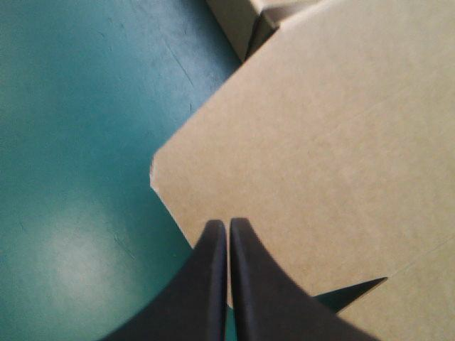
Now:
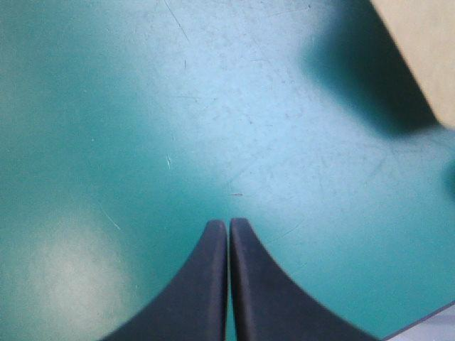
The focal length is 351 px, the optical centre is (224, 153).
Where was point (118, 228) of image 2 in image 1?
[133, 258]
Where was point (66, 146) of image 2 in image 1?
[84, 186]
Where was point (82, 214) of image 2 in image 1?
[101, 247]
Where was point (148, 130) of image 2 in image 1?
hidden
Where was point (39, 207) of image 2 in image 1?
[62, 241]
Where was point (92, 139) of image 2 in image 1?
[108, 179]
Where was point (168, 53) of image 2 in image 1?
[175, 98]
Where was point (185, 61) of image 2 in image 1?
[191, 105]
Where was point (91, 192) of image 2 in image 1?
[108, 227]
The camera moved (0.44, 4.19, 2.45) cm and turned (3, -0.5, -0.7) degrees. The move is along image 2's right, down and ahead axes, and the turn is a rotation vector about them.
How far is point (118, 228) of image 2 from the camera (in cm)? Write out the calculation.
In image 1: (133, 258)
Lens distortion: small
Without the rotation = (133, 258) rotated by (-3, 0.5, 0.7) degrees = (133, 277)
Disparity in y = 277 - 228 = 49 px
Pixels from centre = 277 - 153 = 124 px
Depth = (focal length * move down - pixels from centre * move ahead) / disparity = (351 * 4.19 - 124 * 2.45) / 49 = (1470.69 - 303.8) / 49 = 1166.89 / 49 = 23.8 cm
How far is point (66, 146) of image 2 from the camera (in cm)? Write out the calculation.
In image 1: (84, 186)
Lens distortion: small
Without the rotation = (84, 186) rotated by (-3, 0.5, 0.7) degrees = (86, 203)
Disparity in y = 203 - 146 = 57 px
Pixels from centre = 203 - 153 = 50 px
Depth = (focal length * move down - pixels from centre * move ahead) / disparity = (351 * 4.19 - 50 * 2.45) / 57 = (1470.69 - 122.5) / 57 = 1348.19 / 57 = 23.7 cm
